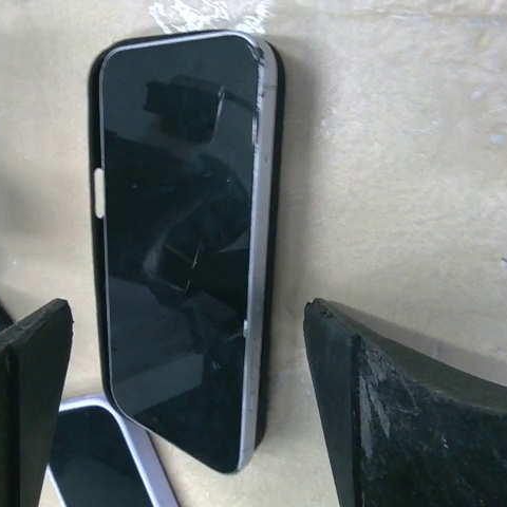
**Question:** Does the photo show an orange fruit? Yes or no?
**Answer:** No

